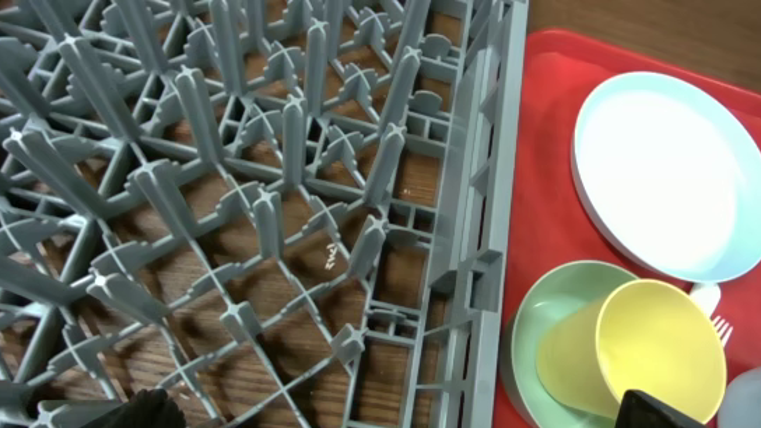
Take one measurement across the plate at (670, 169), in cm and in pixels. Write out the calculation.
Physical size ≈ 18.2 cm
Edges: (589, 96), (756, 263)
Size in pixels = √((756 − 589)² + (263 − 96)²) = 236 px
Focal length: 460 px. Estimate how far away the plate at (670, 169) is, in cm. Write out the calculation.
Depth = focal length × physical size ÷ size in pixels = 460 × 18.2 ÷ 236 = 35.5 cm
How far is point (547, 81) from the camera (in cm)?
38.6
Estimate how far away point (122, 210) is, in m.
0.27
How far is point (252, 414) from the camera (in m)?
0.25
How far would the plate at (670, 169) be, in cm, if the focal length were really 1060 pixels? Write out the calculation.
Depth = focal length × physical size ÷ size in pixels = 1060 × 18.2 ÷ 236 = 81.7 cm
